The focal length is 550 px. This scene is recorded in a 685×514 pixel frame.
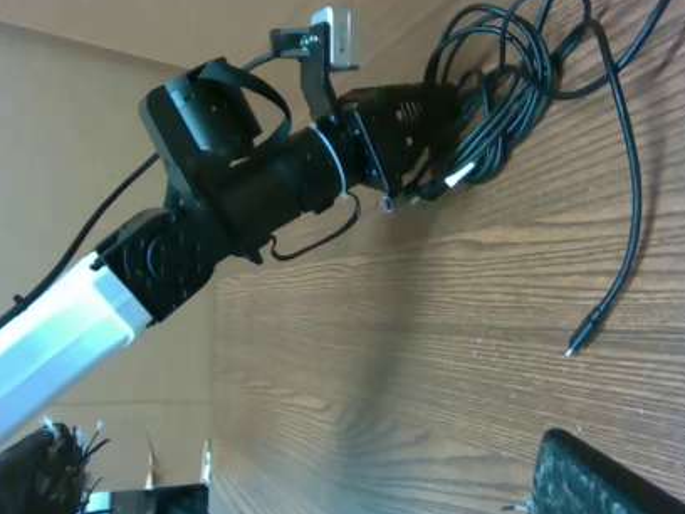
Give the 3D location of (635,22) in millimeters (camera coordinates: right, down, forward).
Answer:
(171, -137, 324)

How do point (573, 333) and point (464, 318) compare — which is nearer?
point (573, 333)

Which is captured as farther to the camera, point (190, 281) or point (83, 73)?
point (83, 73)

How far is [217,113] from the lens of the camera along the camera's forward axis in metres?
0.347

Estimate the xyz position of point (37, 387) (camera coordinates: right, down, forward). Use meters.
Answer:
(-0.186, 0.079, 0.322)

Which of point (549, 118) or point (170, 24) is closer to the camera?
point (549, 118)

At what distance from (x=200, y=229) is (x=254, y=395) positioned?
0.522m

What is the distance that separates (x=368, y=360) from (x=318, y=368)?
10.9 centimetres

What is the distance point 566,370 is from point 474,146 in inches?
6.77

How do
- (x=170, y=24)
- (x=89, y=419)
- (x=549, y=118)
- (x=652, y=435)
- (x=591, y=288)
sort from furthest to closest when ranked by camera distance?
(x=89, y=419)
(x=170, y=24)
(x=549, y=118)
(x=591, y=288)
(x=652, y=435)

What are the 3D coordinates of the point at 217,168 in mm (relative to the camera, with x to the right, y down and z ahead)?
(-83, -58, 356)

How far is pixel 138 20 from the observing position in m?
0.841

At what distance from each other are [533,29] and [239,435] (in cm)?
71.6

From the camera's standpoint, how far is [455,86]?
43.4cm

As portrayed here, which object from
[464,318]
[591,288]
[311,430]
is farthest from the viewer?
[311,430]

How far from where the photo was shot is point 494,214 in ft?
1.351

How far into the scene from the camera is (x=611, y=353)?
1.057 ft

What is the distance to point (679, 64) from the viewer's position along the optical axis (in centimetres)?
30.1

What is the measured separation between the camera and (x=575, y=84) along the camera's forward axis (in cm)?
35.8

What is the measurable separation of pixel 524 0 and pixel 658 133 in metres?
0.157

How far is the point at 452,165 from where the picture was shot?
431 mm

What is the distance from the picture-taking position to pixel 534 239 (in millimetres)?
377

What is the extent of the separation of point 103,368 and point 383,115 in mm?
765
